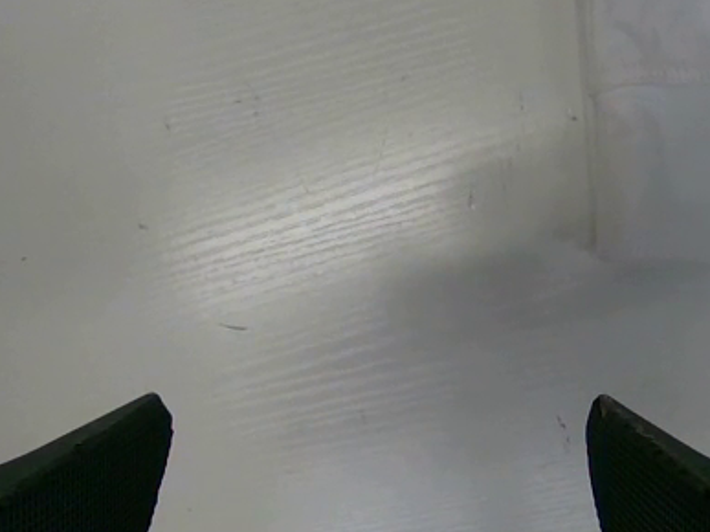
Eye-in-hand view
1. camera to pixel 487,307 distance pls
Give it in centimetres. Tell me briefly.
I'd say 29.6 cm.
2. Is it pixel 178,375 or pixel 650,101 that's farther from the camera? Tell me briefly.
Pixel 178,375 is further.
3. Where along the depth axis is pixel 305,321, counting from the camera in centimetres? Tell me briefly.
Approximately 30.9 cm.
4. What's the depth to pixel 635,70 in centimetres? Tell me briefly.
That's 27.7 cm.
